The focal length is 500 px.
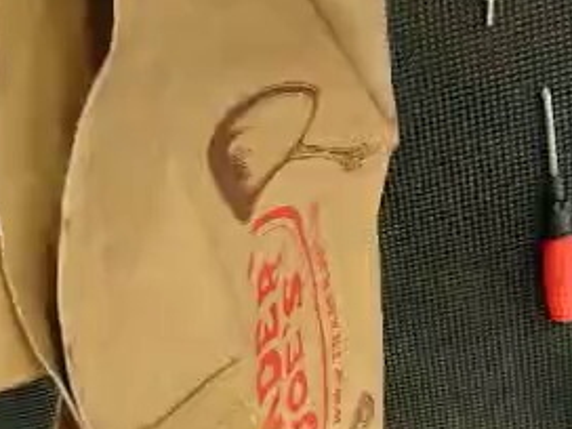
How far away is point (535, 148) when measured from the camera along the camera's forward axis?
1.349 ft

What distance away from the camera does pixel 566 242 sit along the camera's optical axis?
39.4 cm

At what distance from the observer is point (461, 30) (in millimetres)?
409

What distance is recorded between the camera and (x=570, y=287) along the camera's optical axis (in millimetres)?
391

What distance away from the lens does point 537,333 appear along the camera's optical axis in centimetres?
41.5

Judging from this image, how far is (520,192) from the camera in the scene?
412mm

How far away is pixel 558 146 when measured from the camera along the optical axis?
0.411m

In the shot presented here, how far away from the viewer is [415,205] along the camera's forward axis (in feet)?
1.347

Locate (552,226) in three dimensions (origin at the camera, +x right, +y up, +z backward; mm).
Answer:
(194, -12, -401)

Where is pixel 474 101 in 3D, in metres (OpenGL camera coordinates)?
(0.134, 0.076, -0.410)

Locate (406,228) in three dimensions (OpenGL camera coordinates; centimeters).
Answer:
(9.2, -1.3, -41.0)

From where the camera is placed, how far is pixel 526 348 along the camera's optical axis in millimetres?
415
